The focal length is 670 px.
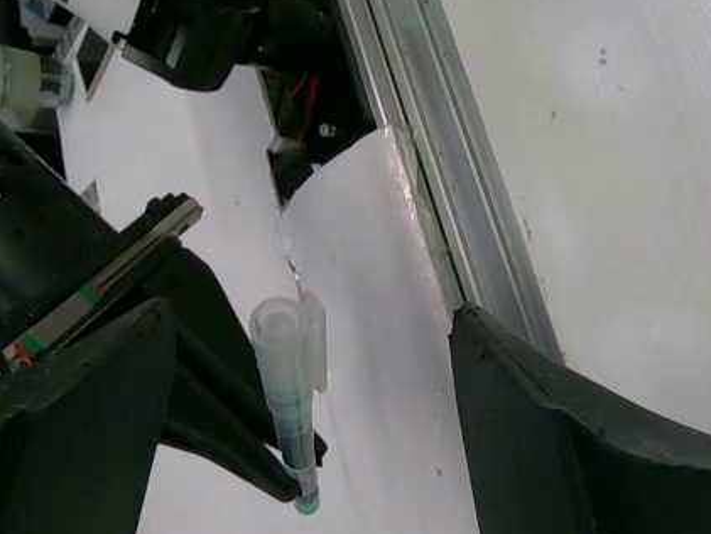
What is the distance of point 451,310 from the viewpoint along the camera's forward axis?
1.422ft

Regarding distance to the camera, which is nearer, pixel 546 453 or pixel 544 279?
pixel 546 453

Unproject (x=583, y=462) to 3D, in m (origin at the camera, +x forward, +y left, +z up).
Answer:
(0.071, -0.024, -0.020)

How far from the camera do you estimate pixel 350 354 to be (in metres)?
0.508

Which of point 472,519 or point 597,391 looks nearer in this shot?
point 597,391

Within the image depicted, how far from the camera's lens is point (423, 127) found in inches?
17.61

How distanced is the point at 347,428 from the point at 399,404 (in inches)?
2.48

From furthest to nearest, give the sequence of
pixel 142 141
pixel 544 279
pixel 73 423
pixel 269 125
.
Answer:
pixel 142 141, pixel 269 125, pixel 544 279, pixel 73 423

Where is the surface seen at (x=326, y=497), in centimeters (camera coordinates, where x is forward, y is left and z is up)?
(54.0, 2.3, -18.4)

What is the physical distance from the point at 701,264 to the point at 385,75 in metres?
0.248

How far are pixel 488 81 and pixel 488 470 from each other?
33.2 cm

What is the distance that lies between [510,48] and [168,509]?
0.614 meters

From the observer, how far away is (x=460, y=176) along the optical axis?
0.426 meters

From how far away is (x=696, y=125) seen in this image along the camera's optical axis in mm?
320

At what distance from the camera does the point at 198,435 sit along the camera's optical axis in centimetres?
20.1

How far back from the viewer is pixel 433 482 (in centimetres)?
45.3

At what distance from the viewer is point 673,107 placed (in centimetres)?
32.8

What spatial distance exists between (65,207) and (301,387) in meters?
0.137

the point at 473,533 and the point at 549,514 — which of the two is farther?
the point at 473,533

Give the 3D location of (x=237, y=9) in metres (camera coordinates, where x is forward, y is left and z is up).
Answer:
(0.412, 0.076, 0.164)

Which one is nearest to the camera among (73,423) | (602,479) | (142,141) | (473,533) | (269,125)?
(602,479)

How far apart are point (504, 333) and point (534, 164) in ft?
0.931

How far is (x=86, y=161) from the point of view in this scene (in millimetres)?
889
